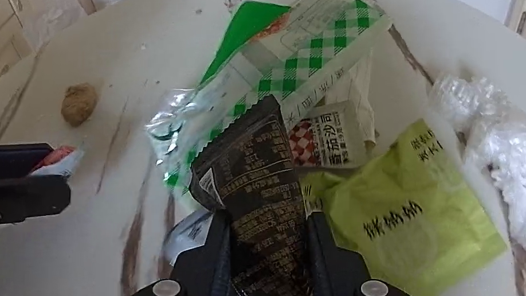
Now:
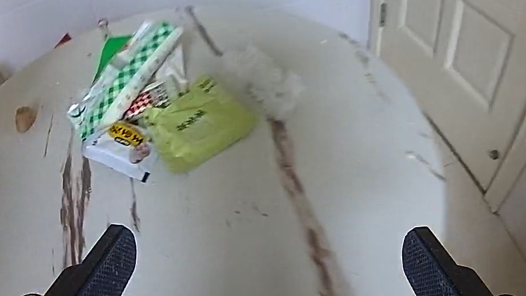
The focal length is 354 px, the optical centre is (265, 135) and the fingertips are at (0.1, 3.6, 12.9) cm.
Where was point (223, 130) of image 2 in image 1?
[448, 255]
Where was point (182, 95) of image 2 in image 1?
[372, 150]
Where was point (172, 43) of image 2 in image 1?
[364, 45]
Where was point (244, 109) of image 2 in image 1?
[481, 213]
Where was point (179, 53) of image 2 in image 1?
[367, 64]
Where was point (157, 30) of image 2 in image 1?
[344, 13]
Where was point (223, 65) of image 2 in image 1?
[439, 104]
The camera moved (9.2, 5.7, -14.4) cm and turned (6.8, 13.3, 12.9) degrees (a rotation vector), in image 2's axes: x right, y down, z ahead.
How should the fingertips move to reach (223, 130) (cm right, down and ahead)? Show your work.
Same point in image 1: (448, 255)
Lens distortion: too large to triangulate
Depth ≈ 28.4 cm
Right of the camera = (x - centre x) × depth / focal length = (223 - 265) × 28.4 / 354 = -3.4 cm
Down from the camera = (y - centre y) × depth / focal length = (130 - 135) × 28.4 / 354 = -0.4 cm
Offset = (right, down, depth) - fingertips = (-3.4, -0.4, 28.4) - (0.1, 3.6, 12.9) = (-3.5, -4.0, 15.5) cm
Between the fingers? no
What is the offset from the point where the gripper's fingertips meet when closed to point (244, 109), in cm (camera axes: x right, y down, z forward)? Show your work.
Same point in image 1: (481, 213)
Lens distortion: too large to triangulate
Depth ≈ 29.9 cm
Right of the camera = (x - centre x) × depth / focal length = (244 - 265) × 29.9 / 354 = -1.8 cm
Down from the camera = (y - centre y) × depth / focal length = (109 - 135) × 29.9 / 354 = -2.2 cm
Offset = (right, down, depth) - fingertips = (-1.8, -2.2, 29.9) - (0.1, 3.6, 12.9) = (-1.9, -5.8, 17.0) cm
Between the fingers? no
